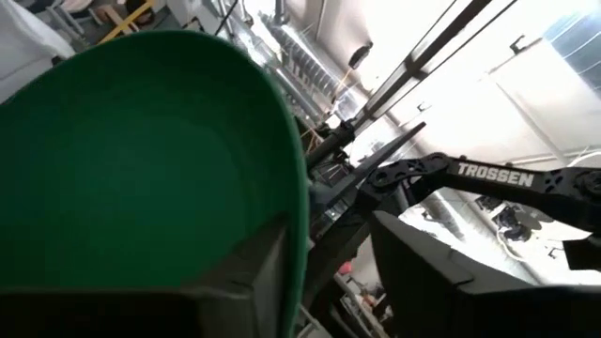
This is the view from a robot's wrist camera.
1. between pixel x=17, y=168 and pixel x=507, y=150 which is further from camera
Pixel x=507, y=150
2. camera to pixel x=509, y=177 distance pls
40.6 centimetres
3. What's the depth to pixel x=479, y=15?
157.0 centimetres
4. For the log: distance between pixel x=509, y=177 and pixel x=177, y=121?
42.5 centimetres
